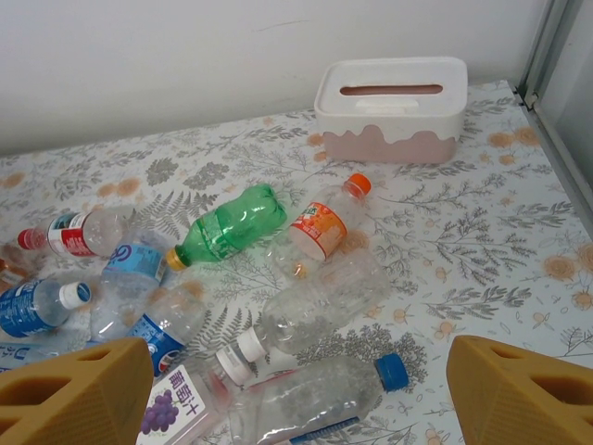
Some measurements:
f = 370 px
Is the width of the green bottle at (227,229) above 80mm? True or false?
False.
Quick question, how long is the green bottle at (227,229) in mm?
Around 160mm.
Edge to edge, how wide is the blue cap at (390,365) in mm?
Around 23mm.
